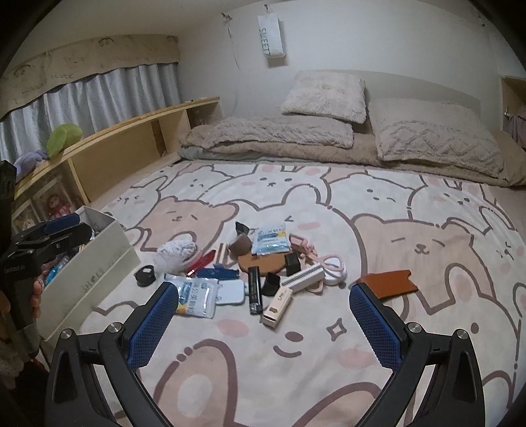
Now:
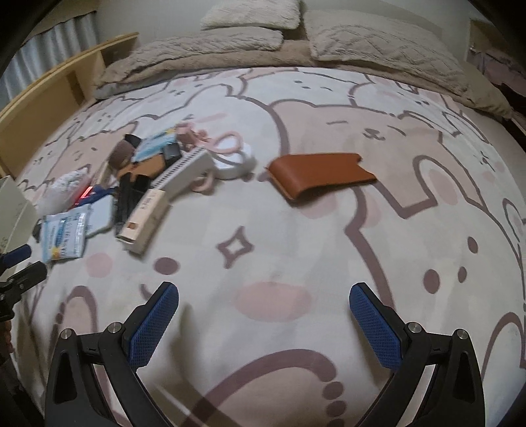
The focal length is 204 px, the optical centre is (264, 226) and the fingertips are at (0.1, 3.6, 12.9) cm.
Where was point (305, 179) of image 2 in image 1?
[378, 293]
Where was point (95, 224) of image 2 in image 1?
[225, 297]
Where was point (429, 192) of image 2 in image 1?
[451, 294]
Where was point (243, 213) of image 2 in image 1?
[341, 310]
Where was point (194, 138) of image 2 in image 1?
[306, 250]
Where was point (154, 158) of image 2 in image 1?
[272, 255]
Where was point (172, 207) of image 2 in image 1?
[294, 299]
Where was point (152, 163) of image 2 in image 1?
[272, 260]
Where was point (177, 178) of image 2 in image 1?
[301, 283]
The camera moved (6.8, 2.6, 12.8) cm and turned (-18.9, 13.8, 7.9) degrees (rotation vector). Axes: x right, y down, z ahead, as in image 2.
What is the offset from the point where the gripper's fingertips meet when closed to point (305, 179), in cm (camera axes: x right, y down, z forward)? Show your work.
In image 1: (378, 293)
Lens distortion: too large to triangulate
Depth by eye ≈ 16.9 cm
Right of the camera = (x − centre x) × depth / focal length = (305 − 264) × 16.9 / 204 = 3.4 cm
Down from the camera = (y − centre y) × depth / focal length = (179 − 226) × 16.9 / 204 = -3.9 cm
From the fingertips = (right, down, depth) − fingertips = (3.4, -3.9, 16.9) − (0.1, 3.6, 12.9) = (3.3, -7.5, 4.0) cm
Would closing now pinch that exact spot? no
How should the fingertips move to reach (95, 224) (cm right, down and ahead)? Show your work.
In image 1: (225, 297)
Lens distortion: too large to triangulate
Depth by eye ≈ 16.9 cm
Right of the camera ≈ -19.0 cm
Down from the camera ≈ -0.2 cm
From the fingertips = (right, down, depth) − fingertips = (-19.0, -0.2, 16.9) − (0.1, 3.6, 12.9) = (-19.1, -3.8, 4.0) cm
Would closing now pinch that exact spot? no
